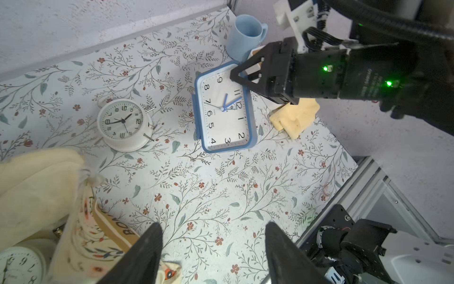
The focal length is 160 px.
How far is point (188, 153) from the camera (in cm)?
40.0
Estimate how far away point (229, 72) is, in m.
0.288
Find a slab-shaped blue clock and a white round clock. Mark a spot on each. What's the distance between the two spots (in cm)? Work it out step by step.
Slab-shaped blue clock: at (226, 130), depth ≈ 29.4 cm
White round clock: at (125, 125), depth ≈ 35.0 cm
Offset in the image plane ≈ 21.7 cm
Depth offset = 35.0 - 29.4 = 5.6 cm
Distance = √(offset in the image plane² + depth offset²) = √(21.7² + 5.6²) = 22.4 cm
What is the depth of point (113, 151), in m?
0.371
